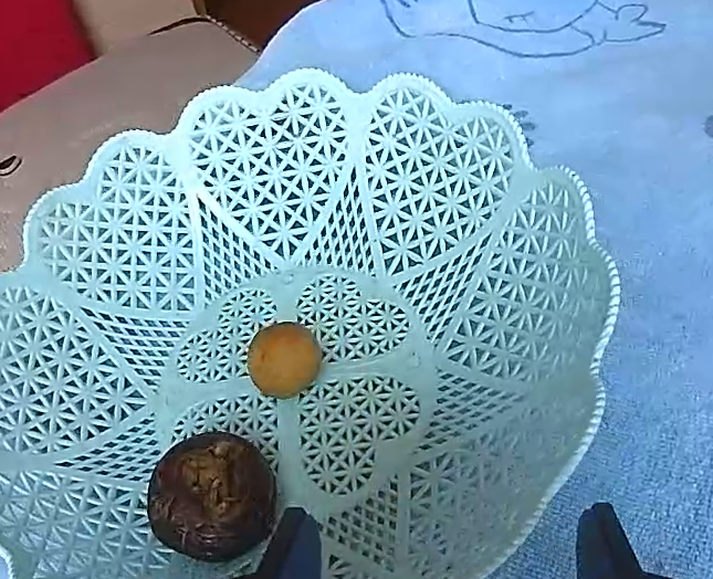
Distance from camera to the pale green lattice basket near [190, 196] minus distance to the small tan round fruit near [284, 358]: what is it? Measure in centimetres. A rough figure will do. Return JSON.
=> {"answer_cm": 4}
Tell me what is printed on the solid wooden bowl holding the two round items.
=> The round items are in a pale green openwork lattice basket, not a solid wooden bowl.
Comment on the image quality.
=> Well lit but slightly soft and grainy.
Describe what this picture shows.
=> A pale, scalloped lattice basket holding a small tan round item and a larger dark wrinkled one sits on a light blue cloth, with two dark gripper tips at the bottom edge.
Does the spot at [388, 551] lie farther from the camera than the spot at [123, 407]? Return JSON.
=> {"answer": false}
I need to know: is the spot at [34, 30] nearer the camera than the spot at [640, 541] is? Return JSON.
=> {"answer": false}
